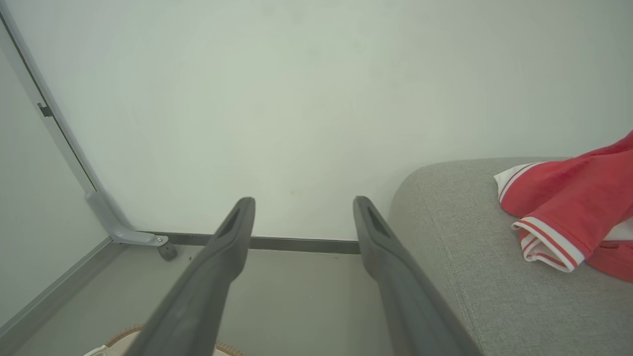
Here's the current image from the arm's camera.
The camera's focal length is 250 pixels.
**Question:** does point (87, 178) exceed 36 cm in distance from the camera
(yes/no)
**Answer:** Yes

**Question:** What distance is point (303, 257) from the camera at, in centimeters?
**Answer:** Approx. 74.4 cm

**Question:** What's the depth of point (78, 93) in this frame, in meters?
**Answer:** Approx. 0.630 m

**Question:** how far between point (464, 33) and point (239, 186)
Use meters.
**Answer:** Approx. 0.592 m

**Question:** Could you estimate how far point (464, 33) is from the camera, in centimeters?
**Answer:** Approx. 43.7 cm

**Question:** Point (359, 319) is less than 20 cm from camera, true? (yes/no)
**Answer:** No

